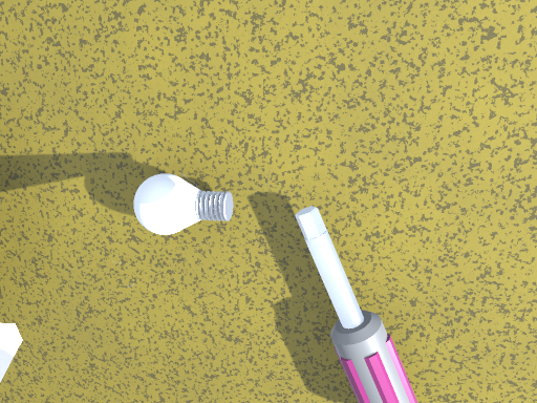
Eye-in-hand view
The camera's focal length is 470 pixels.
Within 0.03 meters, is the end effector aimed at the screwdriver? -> No
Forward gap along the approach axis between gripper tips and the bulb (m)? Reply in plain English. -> 0.081 meters.
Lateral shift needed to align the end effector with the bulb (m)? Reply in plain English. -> Roughly 0.040 meters to the left.
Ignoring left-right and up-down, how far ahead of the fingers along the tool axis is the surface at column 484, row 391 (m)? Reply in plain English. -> Roughly 0.059 meters ahead of the tips.
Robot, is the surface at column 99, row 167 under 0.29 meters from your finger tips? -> Yes
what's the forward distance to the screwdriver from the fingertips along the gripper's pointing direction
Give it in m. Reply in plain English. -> 0.062 meters along the approach axis.
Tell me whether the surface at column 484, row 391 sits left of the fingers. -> No
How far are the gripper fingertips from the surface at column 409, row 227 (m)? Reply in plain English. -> The gap is 0.103 meters.
